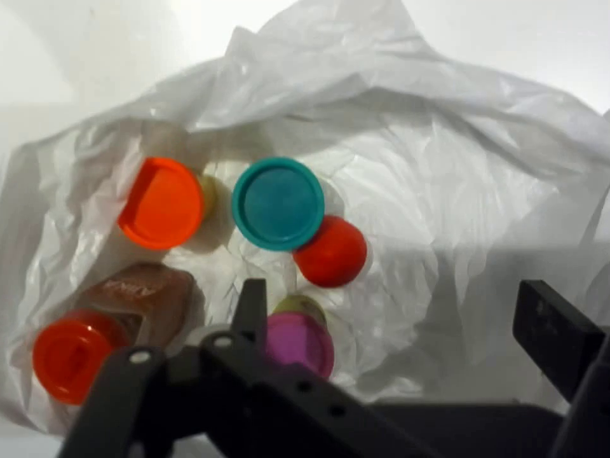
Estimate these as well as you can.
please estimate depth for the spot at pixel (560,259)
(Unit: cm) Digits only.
28.2
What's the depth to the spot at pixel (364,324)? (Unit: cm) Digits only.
31.1
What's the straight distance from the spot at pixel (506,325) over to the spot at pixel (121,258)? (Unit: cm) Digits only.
25.1
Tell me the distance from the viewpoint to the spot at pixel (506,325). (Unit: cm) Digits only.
29.6
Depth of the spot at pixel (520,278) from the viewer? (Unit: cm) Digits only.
29.1
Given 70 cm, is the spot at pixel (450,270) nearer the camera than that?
Yes
